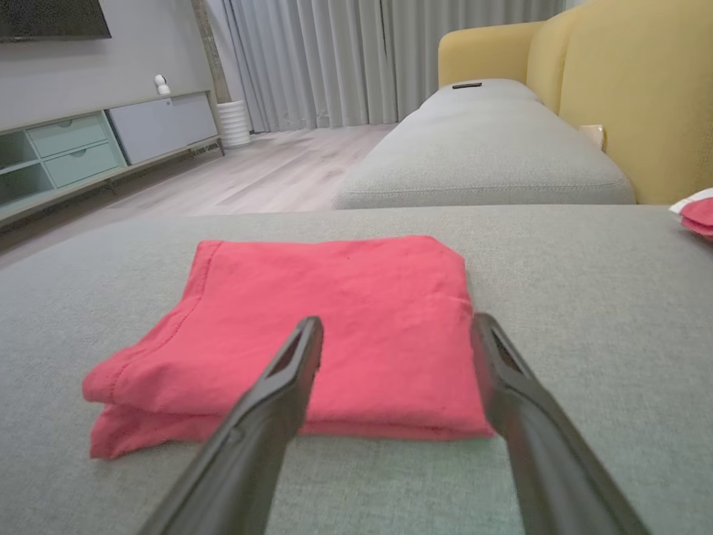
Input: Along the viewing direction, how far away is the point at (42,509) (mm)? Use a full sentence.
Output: The camera is separated from the point at (42,509) by 188 millimeters.
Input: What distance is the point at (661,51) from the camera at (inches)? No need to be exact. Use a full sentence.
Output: The camera is separated from the point at (661,51) by 22 inches.
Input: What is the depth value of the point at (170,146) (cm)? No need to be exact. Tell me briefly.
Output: The point at (170,146) is at a depth of 264 centimeters.
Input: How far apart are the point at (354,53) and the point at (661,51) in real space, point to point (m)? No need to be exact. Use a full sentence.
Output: In the real scene, the point at (354,53) and the point at (661,51) are separated by 3.46 meters, point to point.
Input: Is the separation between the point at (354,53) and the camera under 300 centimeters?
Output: No
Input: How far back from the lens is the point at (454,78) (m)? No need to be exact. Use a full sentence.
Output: The distance between the lens and the point at (454,78) is 2.66 meters.
